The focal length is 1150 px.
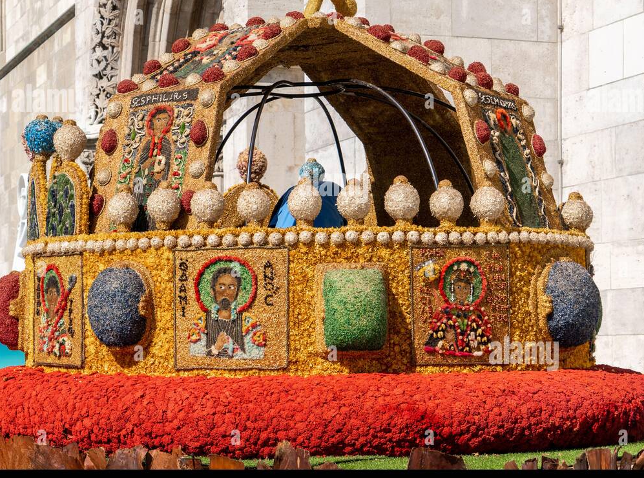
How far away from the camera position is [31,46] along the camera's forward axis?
23.8 meters

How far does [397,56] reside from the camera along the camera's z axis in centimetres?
908

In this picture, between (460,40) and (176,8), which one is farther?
(176,8)

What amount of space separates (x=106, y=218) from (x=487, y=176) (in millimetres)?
2907

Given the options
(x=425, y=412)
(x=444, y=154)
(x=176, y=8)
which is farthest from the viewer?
(x=176, y=8)

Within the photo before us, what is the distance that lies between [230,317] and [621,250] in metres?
5.79

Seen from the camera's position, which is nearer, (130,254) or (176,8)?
(130,254)

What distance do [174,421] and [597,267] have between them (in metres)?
6.57

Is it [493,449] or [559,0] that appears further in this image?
[559,0]

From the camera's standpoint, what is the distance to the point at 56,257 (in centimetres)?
892

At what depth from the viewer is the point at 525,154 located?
9.50 m

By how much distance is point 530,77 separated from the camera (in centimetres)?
1363

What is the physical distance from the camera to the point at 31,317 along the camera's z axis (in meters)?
9.34

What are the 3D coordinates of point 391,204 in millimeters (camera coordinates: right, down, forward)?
(491, -248, 8195)

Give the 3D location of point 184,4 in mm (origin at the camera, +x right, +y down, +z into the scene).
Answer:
(-2243, -3822, 18764)

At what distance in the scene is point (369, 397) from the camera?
7.61 meters

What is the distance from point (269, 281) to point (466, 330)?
4.79 feet

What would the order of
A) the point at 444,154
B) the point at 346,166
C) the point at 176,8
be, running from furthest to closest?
the point at 176,8 → the point at 346,166 → the point at 444,154

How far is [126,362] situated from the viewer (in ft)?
27.4

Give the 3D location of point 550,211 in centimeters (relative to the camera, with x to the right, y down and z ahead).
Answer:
(186, -23, 939)

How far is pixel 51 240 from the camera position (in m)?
8.99

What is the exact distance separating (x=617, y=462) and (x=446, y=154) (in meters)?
5.12

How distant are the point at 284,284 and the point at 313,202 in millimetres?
602
